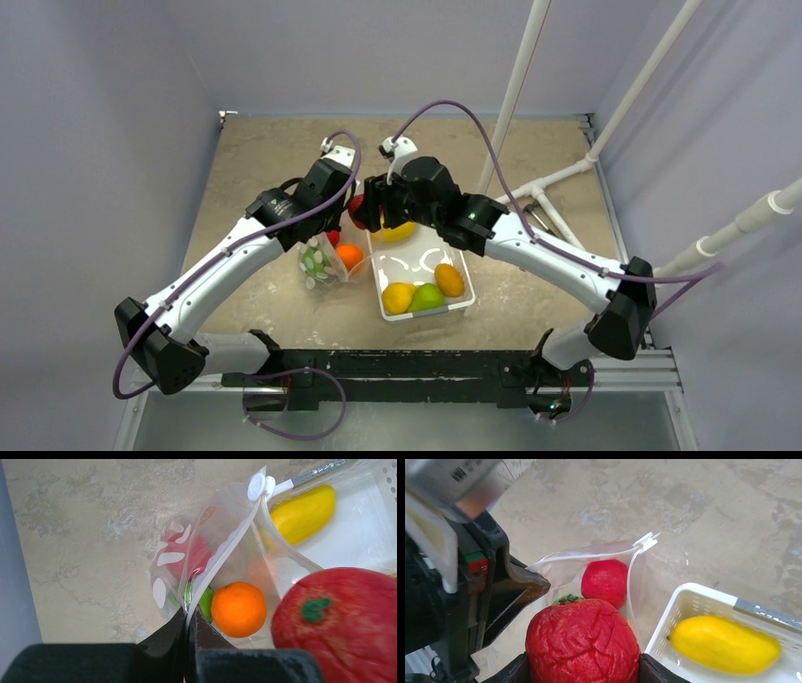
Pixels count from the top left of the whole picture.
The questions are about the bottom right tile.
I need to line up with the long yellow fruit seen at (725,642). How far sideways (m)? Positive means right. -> 0.158
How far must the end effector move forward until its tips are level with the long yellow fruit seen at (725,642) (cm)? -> 10.2
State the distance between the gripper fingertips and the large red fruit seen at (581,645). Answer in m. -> 0.028
